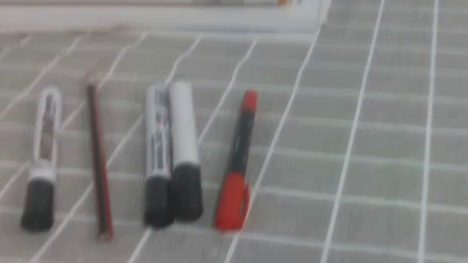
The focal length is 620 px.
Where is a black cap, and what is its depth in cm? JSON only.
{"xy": [186, 186], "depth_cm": 34.8}
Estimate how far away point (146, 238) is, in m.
0.332
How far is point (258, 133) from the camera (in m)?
0.409
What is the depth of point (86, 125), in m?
0.421
